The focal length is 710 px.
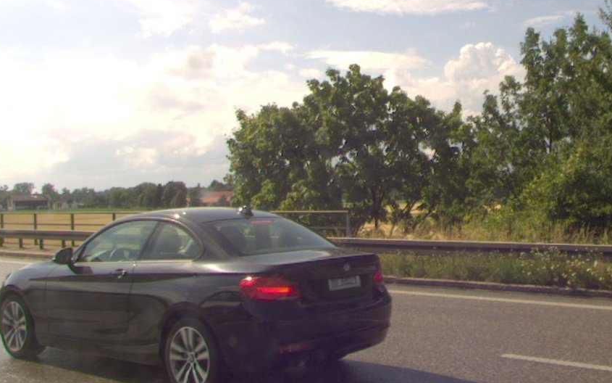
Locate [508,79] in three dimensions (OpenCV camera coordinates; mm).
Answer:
(6150, -3245, 21056)

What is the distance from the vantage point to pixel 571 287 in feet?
38.5

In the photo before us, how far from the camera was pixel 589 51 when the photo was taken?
16141mm

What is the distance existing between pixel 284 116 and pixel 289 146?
1003 millimetres

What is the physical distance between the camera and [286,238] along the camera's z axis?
705 centimetres

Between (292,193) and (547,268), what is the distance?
13.6 m

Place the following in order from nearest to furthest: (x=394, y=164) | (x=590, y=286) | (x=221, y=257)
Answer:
(x=221, y=257) < (x=590, y=286) < (x=394, y=164)

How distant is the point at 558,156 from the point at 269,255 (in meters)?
15.7

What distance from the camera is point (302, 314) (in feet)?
16.5

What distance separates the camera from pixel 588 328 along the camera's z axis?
8.25 metres

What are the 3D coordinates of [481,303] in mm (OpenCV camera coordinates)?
(2663, 1628, 10519)

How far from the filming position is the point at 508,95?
68.8ft

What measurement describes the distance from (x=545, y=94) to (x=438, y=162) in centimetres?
602

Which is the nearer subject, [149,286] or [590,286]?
[149,286]

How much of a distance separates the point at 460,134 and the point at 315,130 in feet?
17.2

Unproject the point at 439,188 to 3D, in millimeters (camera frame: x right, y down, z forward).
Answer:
(5570, -128, 29083)

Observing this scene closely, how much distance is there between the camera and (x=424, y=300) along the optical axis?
429 inches

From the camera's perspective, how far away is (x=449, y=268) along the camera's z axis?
43.9 ft

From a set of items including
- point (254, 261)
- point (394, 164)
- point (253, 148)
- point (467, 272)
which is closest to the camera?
point (254, 261)

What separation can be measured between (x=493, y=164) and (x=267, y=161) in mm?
9085

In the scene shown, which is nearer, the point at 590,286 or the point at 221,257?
the point at 221,257

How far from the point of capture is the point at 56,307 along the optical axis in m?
6.81

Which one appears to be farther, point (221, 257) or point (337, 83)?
point (337, 83)
